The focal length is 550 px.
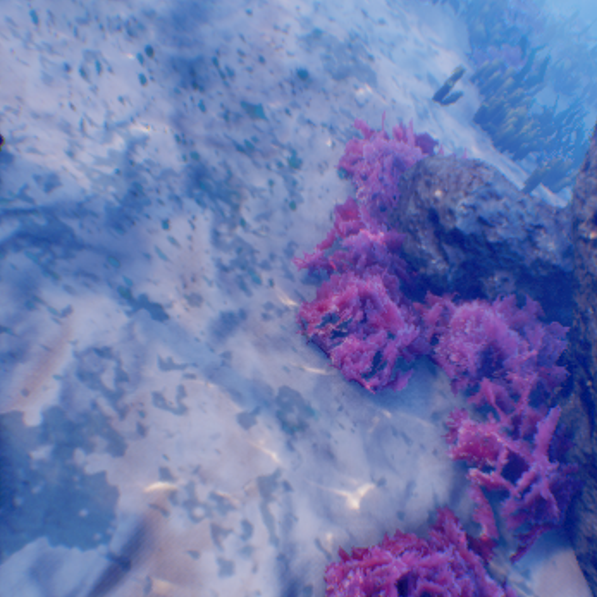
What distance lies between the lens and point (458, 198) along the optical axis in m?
5.86

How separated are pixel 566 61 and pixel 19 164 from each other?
13.8 meters

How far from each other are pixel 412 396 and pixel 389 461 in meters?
0.81

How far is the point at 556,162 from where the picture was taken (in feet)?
32.5

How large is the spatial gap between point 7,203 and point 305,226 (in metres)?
2.95

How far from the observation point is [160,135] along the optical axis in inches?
262

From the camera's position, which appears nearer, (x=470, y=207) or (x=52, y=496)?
(x=52, y=496)

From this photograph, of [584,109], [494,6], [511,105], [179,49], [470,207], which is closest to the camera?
[470,207]

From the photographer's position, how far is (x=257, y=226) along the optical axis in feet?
20.8

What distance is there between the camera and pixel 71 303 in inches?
191

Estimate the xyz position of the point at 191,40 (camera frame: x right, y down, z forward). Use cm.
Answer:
(-134, -334, 790)

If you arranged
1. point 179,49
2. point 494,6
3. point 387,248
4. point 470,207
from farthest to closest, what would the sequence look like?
point 494,6
point 179,49
point 387,248
point 470,207

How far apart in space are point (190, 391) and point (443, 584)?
2.57 m

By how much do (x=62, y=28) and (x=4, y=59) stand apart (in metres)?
1.01

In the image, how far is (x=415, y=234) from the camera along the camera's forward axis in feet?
20.7

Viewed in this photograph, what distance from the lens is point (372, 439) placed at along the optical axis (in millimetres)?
5066

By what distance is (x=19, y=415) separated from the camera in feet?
13.2

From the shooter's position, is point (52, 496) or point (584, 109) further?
point (584, 109)

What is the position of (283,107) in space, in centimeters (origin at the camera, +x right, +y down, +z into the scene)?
(-15, -250, 778)

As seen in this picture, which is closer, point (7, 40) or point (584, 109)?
point (7, 40)

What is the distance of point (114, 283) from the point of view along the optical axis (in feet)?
17.0

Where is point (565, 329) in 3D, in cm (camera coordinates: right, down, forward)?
(314, 38, 616)

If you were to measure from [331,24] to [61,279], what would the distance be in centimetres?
654
